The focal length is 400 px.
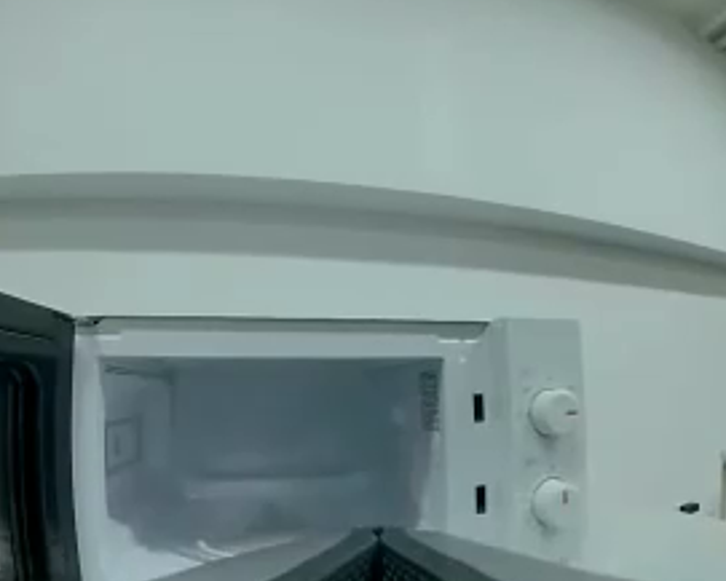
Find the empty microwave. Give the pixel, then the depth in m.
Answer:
[285,448], 0.529 m

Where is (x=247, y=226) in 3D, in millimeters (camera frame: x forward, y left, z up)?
(1097, 317, 181)

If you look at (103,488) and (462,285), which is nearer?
(103,488)

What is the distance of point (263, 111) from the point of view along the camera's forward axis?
1.040m

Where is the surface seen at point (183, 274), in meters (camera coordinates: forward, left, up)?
(1.026, 0.476, 0.049)

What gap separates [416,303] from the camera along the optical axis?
1158 mm

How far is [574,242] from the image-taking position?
1354 millimetres

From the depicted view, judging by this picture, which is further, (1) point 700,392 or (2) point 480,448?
(1) point 700,392

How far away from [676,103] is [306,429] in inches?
86.07

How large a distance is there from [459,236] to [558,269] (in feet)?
1.267

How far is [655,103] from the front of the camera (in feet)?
4.974

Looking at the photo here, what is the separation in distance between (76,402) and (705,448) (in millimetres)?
2051

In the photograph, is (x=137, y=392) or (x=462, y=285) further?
(x=462, y=285)

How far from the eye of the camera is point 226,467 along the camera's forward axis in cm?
50.3

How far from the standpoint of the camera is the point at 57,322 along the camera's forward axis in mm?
232

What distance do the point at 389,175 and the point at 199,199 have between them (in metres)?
0.520

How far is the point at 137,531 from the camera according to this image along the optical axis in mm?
312

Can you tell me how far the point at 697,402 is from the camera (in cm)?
135.0
